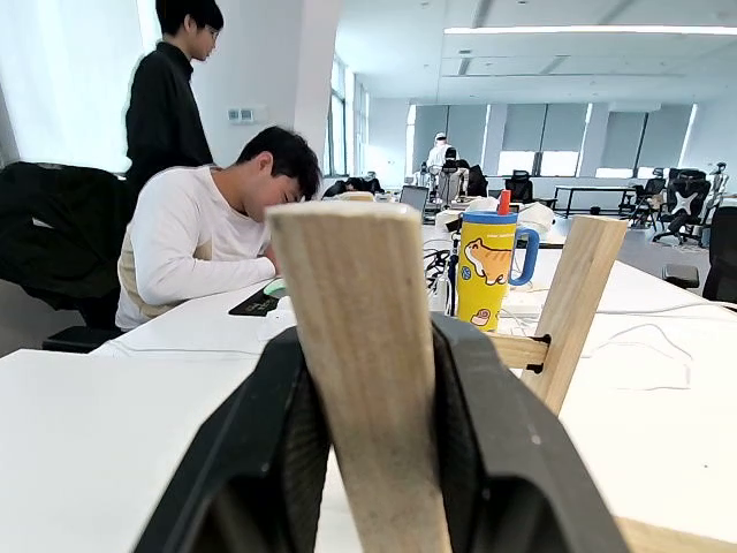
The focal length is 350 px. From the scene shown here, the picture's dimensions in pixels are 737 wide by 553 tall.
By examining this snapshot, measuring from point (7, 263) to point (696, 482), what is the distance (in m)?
1.405

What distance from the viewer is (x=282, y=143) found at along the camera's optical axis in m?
0.862

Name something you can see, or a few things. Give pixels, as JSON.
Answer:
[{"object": "blue handle", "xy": [533, 256]}]

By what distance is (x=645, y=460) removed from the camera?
0.313m

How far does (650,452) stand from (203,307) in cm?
69.0

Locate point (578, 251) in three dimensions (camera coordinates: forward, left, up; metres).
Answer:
(0.229, -0.133, 0.033)

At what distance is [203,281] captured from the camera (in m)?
0.730

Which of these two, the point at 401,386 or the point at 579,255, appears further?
the point at 579,255

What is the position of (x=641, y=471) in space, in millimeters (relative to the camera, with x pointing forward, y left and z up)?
(300, -229, -146)

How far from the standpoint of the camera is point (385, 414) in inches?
2.75

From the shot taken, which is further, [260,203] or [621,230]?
[260,203]

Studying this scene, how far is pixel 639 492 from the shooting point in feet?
0.924

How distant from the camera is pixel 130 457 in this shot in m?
0.319

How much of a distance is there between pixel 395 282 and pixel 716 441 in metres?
0.442

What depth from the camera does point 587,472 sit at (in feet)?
0.167

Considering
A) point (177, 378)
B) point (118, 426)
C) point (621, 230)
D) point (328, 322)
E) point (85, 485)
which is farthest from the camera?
point (177, 378)

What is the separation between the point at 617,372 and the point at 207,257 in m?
0.831

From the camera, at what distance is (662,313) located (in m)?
0.615
